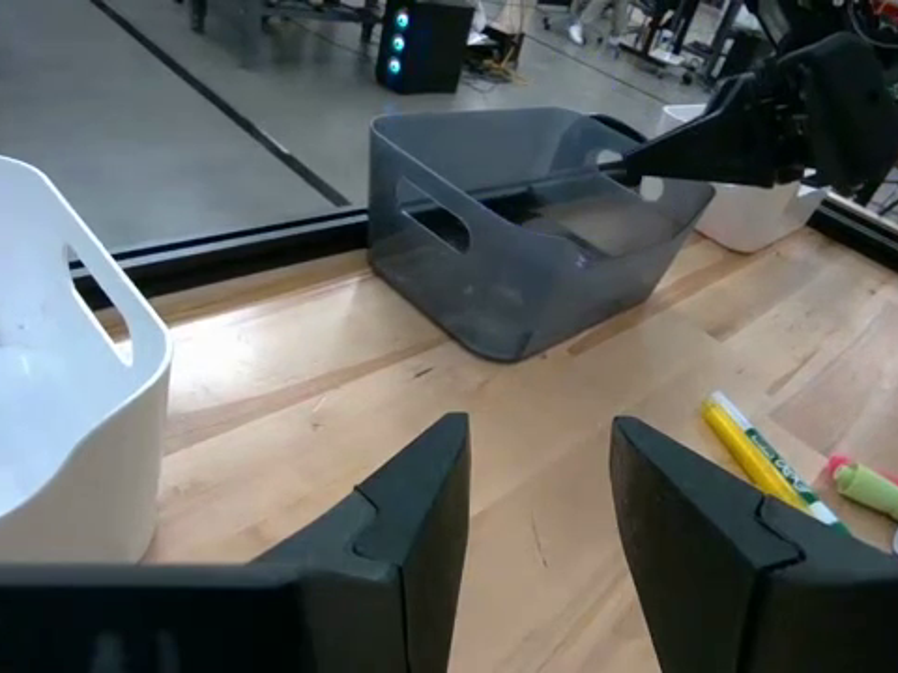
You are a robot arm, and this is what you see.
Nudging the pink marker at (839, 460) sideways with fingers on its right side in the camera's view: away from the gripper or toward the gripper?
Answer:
toward the gripper
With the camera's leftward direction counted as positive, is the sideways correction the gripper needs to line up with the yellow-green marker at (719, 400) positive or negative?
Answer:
negative
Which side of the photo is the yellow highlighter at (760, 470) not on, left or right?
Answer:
left
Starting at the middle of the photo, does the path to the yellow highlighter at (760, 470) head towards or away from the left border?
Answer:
away from
